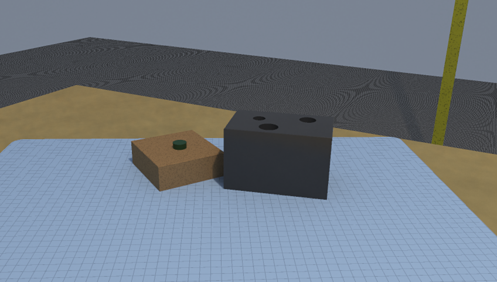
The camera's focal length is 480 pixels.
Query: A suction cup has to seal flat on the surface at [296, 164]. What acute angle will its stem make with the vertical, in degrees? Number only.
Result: 90
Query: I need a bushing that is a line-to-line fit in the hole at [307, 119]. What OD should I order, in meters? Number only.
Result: 0.019
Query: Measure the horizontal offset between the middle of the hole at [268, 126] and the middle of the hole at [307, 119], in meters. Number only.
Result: 0.051
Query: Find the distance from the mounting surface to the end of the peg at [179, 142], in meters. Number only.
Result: 0.007
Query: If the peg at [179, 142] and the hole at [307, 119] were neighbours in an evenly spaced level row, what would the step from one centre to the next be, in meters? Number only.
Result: 0.146
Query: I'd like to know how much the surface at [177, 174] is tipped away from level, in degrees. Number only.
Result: 90
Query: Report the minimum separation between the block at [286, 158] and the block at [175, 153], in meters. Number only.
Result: 0.006
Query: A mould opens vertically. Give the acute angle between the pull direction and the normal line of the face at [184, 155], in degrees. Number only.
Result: 0
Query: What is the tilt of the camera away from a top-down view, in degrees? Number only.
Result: 69
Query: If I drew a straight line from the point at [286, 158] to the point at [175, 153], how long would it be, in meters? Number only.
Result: 0.129
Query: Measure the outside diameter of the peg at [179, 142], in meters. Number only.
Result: 0.016
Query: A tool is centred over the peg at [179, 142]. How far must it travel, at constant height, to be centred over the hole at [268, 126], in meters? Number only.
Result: 0.108
